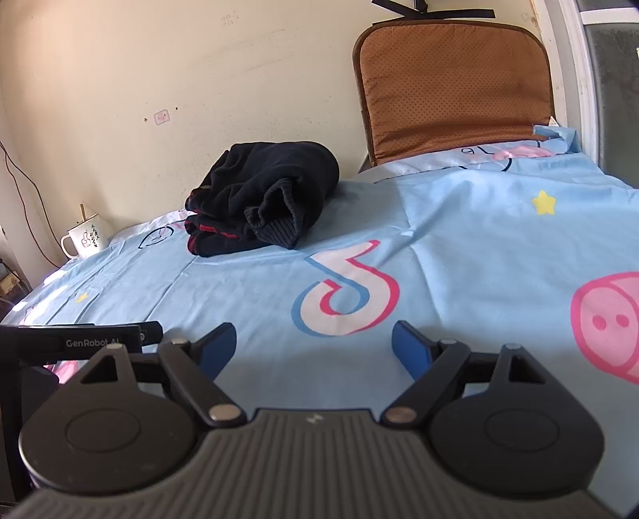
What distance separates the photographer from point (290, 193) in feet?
0.774

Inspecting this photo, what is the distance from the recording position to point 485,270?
165mm

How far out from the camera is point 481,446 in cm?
4.3

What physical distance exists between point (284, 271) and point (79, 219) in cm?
64.7

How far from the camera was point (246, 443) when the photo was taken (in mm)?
49

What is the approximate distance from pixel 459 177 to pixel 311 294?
21.4 cm

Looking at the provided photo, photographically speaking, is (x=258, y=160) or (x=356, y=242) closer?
(x=356, y=242)

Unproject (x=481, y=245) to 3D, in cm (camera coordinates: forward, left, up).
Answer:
(18.5, -11.5, 1.0)

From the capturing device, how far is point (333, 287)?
20.2cm

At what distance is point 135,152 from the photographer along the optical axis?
0.461 metres

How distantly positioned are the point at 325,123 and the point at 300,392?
389 mm

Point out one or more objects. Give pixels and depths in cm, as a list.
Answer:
- brown cushion (455, 88): 34.0 cm
- sheet (459, 240): 19.9 cm
- mug (86, 238): 48.6 cm

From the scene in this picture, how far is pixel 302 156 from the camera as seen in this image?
0.282 metres

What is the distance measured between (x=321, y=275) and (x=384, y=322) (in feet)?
0.240

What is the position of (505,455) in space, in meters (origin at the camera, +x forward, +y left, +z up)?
(0.040, -0.037, -0.038)

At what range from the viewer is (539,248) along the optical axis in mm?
162

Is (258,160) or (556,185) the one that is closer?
(556,185)

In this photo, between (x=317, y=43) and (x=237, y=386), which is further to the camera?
(x=317, y=43)
